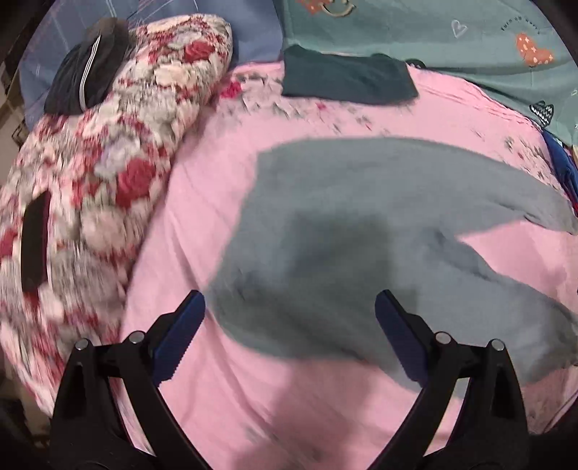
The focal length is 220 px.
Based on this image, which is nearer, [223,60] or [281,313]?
[281,313]

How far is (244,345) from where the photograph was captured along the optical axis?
190mm

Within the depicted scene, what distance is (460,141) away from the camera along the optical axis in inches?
11.25

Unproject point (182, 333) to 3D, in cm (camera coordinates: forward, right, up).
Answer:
(8.1, -4.6, -4.4)

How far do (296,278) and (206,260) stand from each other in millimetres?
107

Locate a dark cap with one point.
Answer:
(86, 68)

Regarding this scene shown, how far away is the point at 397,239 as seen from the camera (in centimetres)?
21.0

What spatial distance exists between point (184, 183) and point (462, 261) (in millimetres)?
373

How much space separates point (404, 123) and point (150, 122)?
0.40m

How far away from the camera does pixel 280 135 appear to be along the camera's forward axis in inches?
12.37

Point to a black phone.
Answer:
(36,242)

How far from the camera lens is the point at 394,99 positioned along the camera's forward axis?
0.32 meters

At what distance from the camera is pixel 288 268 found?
0.21 m

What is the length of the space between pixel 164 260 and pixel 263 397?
0.649 feet

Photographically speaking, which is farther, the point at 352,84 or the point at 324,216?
the point at 352,84

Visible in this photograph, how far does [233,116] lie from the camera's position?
13.74 inches

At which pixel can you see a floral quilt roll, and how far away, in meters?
(119, 152), 0.213 meters

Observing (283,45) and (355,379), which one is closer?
(355,379)

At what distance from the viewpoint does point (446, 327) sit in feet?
0.55

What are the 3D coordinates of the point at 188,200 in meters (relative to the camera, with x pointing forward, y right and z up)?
(0.279, -0.137, 0.042)

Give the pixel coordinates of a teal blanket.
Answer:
(433,32)

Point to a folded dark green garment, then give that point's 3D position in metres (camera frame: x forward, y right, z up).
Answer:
[346,77], at (0.344, 0.111, 0.294)

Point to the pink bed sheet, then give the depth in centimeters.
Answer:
(202, 202), 27.5 centimeters
